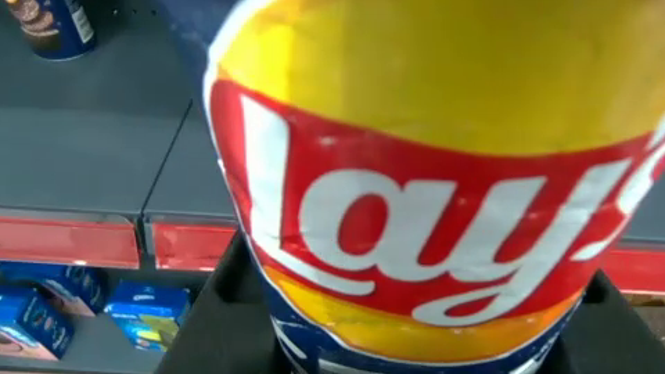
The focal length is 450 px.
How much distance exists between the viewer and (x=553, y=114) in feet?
0.14

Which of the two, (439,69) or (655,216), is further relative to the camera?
(655,216)

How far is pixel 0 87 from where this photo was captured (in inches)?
19.70

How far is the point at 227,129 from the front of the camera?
53 millimetres

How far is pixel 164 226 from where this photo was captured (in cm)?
38.0

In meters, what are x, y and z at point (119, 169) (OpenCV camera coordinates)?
(-0.187, -0.015, 0.417)

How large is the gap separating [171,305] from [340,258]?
61.7cm

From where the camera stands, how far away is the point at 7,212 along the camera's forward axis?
396 millimetres

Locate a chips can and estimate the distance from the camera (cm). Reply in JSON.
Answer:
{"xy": [462, 139], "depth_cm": 4.4}

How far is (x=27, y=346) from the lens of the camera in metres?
0.67

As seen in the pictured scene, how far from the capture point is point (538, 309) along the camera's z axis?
6.3cm

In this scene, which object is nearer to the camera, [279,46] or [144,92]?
[279,46]

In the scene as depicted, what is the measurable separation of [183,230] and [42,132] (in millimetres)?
197

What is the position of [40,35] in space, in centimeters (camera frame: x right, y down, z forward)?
(-32.2, -16.9, 52.2)

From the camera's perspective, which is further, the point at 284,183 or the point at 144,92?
the point at 144,92

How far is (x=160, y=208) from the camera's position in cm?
38.3

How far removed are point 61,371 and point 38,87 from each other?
16.78 inches

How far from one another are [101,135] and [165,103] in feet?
0.22
